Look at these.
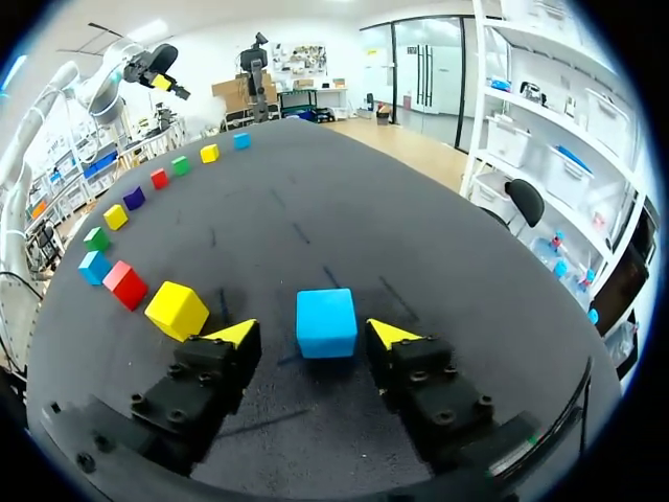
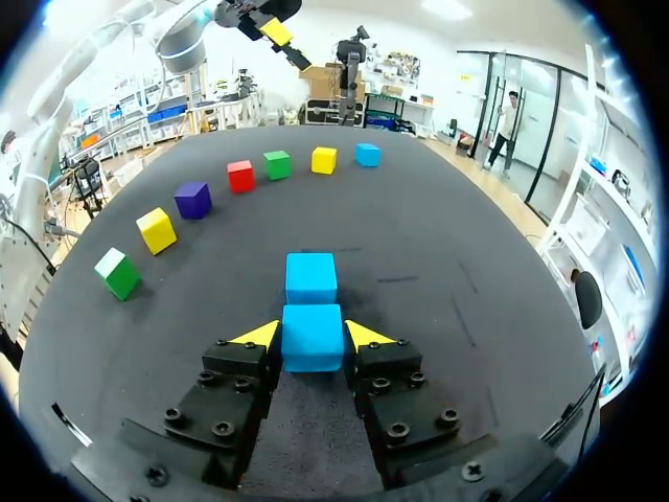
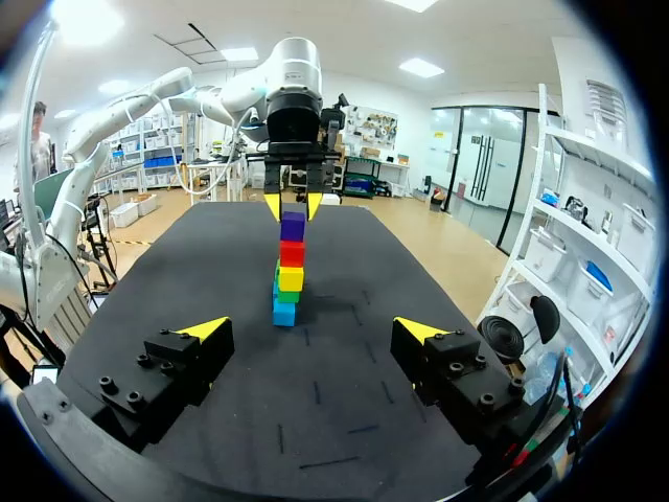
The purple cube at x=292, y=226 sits 27 cm from the camera.
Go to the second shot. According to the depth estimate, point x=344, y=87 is 193 cm from the camera.
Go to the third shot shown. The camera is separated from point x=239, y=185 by 308 cm.
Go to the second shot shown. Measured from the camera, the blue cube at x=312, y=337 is 10 cm away.
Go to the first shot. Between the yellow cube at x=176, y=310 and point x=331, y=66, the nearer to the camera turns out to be the yellow cube at x=176, y=310.
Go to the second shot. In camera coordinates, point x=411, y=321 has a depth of 14 cm.
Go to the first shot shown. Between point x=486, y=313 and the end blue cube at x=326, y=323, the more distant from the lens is point x=486, y=313.
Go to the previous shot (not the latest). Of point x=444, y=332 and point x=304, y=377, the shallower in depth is point x=304, y=377.
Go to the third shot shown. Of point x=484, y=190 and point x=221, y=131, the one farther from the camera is point x=221, y=131.
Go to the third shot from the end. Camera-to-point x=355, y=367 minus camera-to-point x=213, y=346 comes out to 4 cm.
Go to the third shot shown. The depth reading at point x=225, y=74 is 315 cm.
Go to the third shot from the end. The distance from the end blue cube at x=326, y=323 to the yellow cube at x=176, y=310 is 9 cm.
